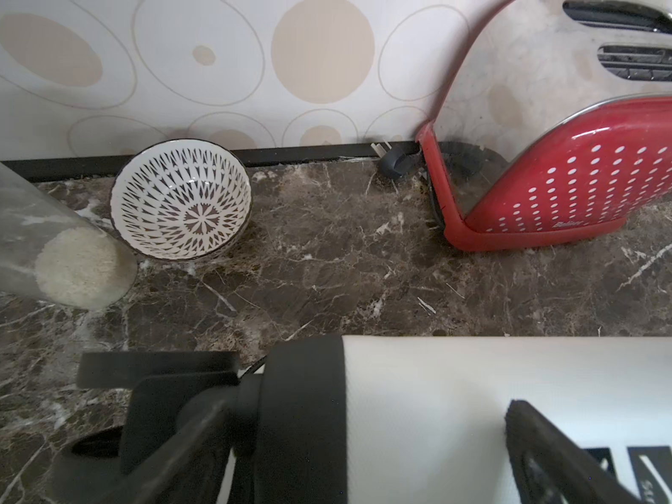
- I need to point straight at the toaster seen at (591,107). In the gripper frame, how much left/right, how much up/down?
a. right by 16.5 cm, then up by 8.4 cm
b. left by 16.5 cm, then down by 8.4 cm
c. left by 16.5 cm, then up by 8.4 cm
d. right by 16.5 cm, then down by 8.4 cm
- a. right by 16.5 cm, then up by 8.4 cm
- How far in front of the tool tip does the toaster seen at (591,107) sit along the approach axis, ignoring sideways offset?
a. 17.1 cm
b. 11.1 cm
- a. 17.1 cm
